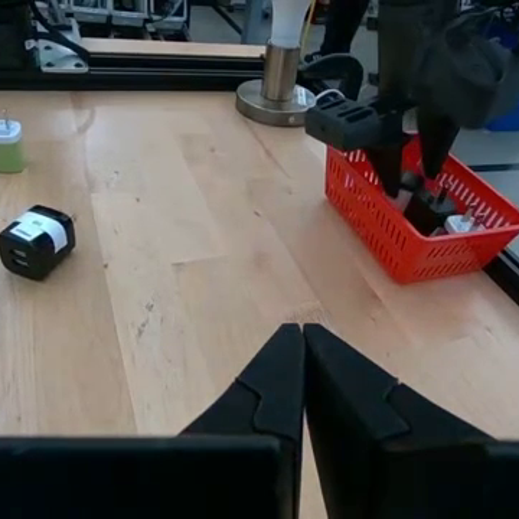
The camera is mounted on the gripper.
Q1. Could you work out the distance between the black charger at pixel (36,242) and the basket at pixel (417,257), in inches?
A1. 10.1 inches.

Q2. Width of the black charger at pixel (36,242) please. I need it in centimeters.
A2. 5.1 centimeters.

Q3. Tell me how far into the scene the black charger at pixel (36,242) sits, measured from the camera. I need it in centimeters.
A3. 29.1 centimeters.

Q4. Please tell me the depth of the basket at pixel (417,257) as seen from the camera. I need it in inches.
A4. 13.0 inches.

